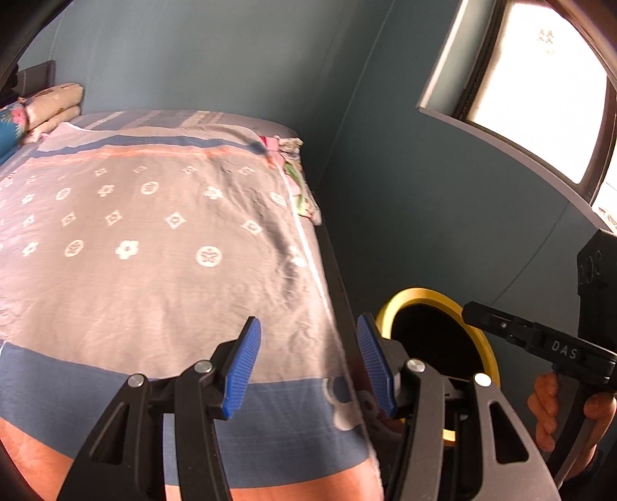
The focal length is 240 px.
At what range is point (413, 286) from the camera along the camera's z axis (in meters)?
0.69

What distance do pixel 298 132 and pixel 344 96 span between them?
414mm

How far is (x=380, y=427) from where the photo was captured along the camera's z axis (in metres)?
0.27

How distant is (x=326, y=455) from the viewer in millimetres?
207

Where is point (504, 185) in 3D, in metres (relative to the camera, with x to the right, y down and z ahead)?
(0.461, -0.182, 0.394)

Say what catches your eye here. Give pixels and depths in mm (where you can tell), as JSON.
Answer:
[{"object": "bed", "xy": [154, 239], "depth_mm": 367}, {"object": "walls", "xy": [385, 154], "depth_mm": 919}, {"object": "bright window", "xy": [532, 85]}]

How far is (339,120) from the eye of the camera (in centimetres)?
143.6

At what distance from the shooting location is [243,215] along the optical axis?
483 millimetres

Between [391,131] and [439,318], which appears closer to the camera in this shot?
[439,318]

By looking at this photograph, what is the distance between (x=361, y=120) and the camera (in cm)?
116.8

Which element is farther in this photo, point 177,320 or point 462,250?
point 462,250

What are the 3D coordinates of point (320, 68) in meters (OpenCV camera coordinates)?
(0.074, -1.259, 1.160)

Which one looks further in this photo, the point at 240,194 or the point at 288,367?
the point at 240,194

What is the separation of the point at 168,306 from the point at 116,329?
0.09 metres

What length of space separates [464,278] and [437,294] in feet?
0.64

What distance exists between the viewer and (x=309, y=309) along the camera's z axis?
0.36m

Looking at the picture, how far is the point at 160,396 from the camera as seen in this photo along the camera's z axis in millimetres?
61

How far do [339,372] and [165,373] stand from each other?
0.23 meters
